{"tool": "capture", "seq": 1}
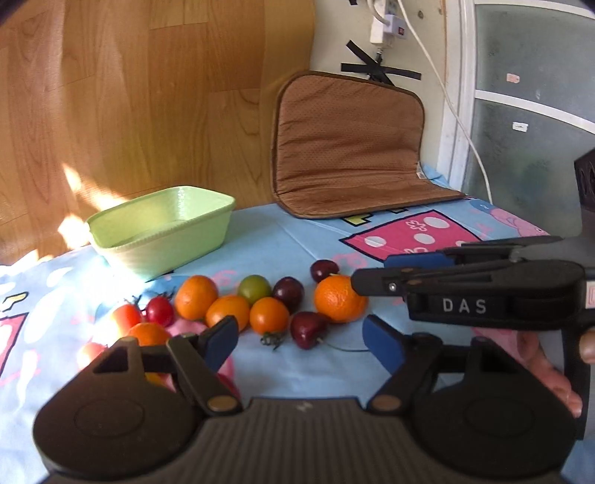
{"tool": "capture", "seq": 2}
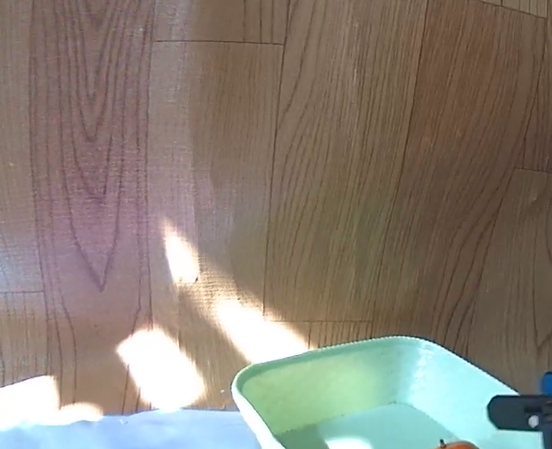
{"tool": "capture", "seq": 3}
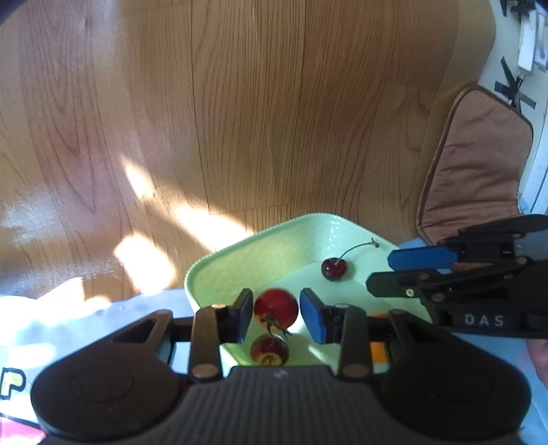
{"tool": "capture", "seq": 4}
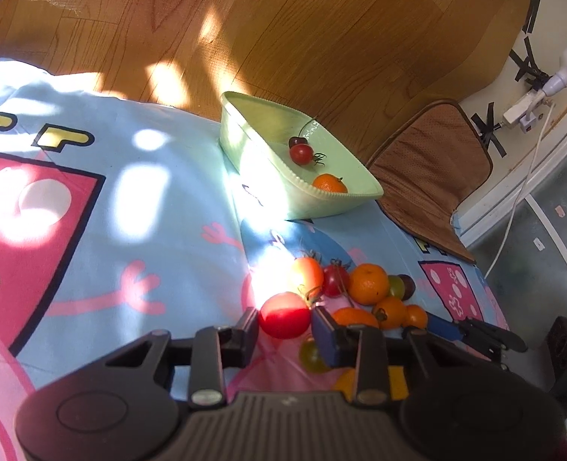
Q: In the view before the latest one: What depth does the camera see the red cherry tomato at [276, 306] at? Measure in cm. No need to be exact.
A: 14 cm.
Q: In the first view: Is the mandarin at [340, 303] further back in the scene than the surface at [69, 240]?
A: No.
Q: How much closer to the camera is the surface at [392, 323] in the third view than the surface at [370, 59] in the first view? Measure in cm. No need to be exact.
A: 36 cm.
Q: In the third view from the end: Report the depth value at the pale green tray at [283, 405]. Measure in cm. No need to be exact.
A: 35 cm.
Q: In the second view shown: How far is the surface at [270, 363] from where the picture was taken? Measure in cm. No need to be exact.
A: 35 cm.
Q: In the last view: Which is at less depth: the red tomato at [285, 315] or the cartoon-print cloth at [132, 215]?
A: The red tomato.
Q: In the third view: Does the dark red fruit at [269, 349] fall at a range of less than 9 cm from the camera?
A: No.
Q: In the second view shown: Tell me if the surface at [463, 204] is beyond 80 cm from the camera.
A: No.
